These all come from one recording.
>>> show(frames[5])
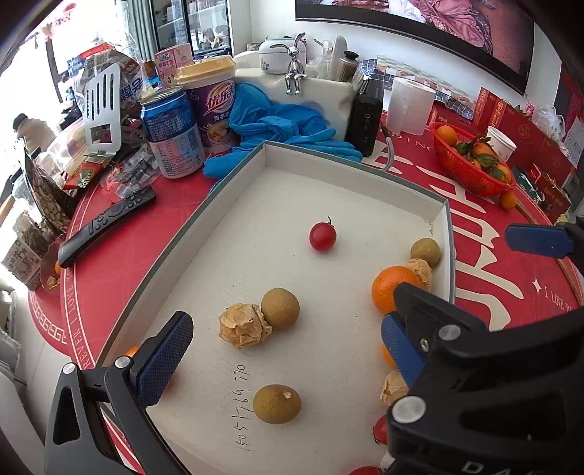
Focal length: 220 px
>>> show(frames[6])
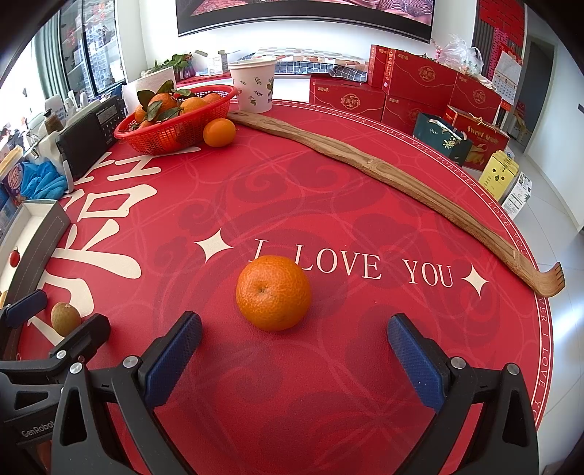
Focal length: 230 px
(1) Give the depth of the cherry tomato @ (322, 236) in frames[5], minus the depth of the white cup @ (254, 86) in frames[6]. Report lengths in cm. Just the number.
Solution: -7.8
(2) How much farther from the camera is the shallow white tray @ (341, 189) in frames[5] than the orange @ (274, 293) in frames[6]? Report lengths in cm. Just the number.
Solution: 13.4
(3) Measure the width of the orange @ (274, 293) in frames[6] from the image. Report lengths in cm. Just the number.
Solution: 3.4
